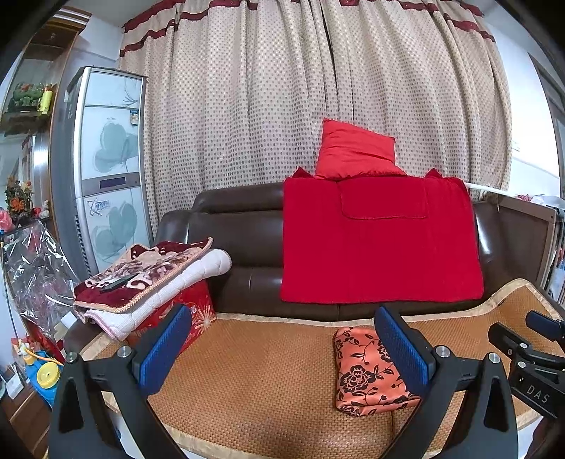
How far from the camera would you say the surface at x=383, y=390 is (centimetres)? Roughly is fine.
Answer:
33
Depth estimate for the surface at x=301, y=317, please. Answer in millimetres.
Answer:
768
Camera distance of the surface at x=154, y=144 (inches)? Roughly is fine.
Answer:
43
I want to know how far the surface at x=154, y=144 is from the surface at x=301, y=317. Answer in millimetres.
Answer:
1280
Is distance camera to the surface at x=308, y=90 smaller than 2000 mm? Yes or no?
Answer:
yes
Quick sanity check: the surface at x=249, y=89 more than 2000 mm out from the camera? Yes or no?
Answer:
no
